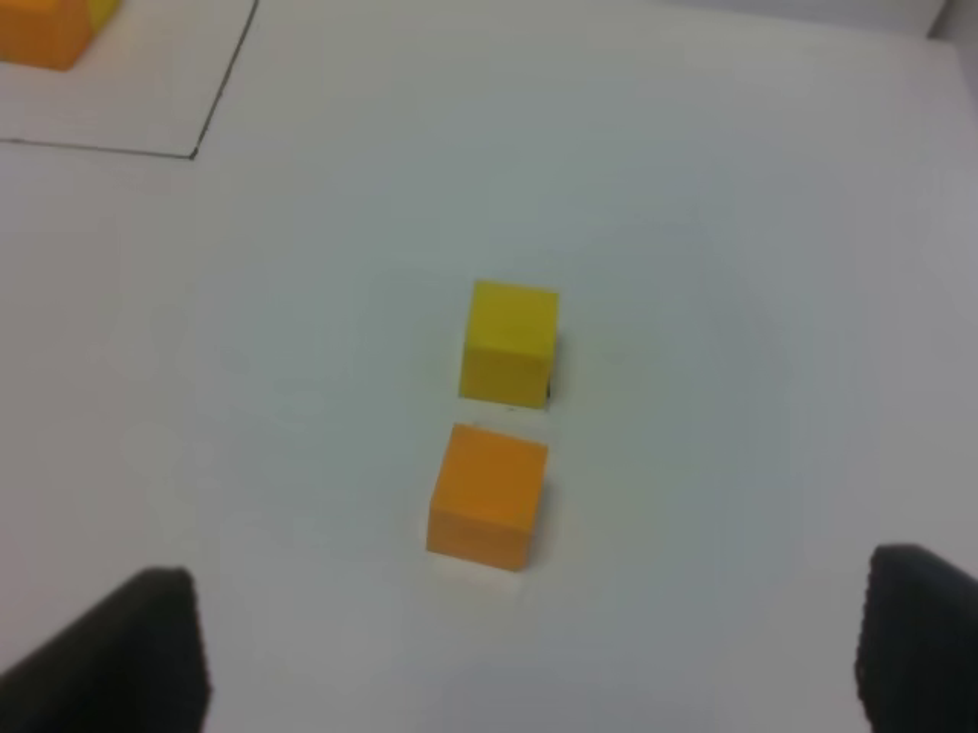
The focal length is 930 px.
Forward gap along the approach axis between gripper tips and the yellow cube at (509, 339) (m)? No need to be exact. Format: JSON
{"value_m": 0.28}

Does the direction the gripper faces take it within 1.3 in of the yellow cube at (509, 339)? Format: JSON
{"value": false}

